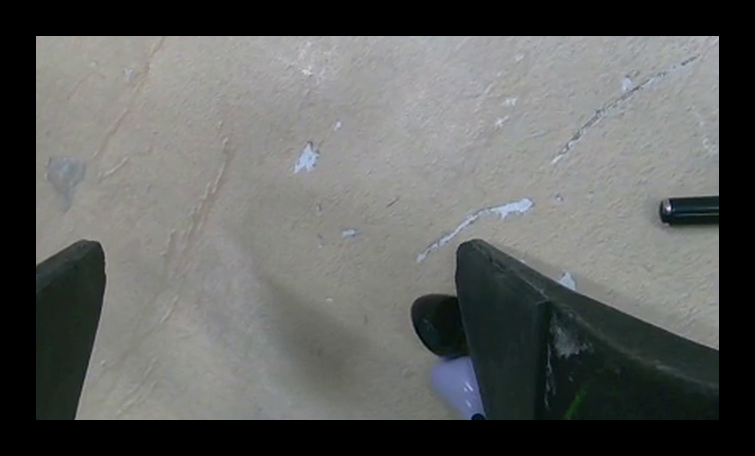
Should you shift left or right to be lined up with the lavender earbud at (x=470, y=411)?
right
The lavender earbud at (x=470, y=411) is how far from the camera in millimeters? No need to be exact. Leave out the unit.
148
